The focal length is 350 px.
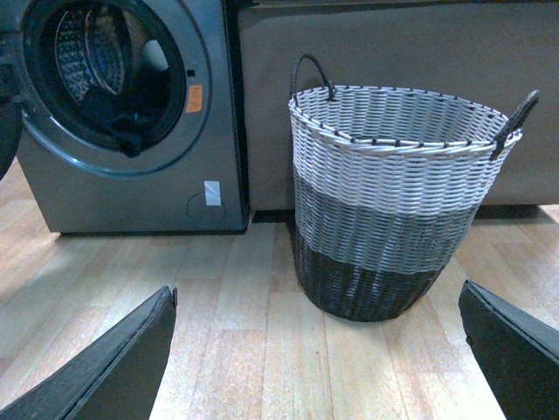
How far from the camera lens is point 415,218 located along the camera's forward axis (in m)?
0.602

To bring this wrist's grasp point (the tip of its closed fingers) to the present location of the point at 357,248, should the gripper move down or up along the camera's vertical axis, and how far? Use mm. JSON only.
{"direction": "down", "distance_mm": 42}

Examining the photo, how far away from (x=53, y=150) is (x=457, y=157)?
0.930 metres

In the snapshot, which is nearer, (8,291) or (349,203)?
(349,203)

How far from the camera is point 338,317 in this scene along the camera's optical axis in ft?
2.577

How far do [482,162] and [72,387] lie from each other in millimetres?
619

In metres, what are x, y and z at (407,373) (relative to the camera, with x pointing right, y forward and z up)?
(0.244, 0.659, -0.303)

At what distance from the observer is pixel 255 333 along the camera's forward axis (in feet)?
2.458

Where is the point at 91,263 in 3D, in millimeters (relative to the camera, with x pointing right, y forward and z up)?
(-521, 955, -137)

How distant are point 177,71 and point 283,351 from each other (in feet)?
2.145

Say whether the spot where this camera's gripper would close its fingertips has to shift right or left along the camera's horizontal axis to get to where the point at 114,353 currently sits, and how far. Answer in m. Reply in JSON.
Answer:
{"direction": "left", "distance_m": 0.043}

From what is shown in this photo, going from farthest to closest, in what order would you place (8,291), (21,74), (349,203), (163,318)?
1. (8,291)
2. (21,74)
3. (349,203)
4. (163,318)

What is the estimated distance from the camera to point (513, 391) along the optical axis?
3.24 inches

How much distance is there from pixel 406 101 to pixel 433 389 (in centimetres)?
61.0

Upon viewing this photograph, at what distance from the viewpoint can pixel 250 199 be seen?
1018 mm

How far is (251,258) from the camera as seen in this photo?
0.963 m

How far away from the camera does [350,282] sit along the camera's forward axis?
719 millimetres

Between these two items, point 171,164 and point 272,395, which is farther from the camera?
point 171,164

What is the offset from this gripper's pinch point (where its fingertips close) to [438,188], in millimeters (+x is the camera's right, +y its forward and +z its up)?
(253, 468, 65)

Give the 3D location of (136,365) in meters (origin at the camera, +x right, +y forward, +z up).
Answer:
(-0.033, 0.079, -0.035)

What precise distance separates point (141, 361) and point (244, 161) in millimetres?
895

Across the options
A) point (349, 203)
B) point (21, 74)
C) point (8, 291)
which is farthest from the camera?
point (8, 291)

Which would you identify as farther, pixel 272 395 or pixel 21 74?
pixel 21 74

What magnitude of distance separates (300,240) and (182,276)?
334mm

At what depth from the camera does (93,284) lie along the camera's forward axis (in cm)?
88.8

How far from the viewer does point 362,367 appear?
67.3cm

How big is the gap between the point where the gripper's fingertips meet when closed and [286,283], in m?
0.801
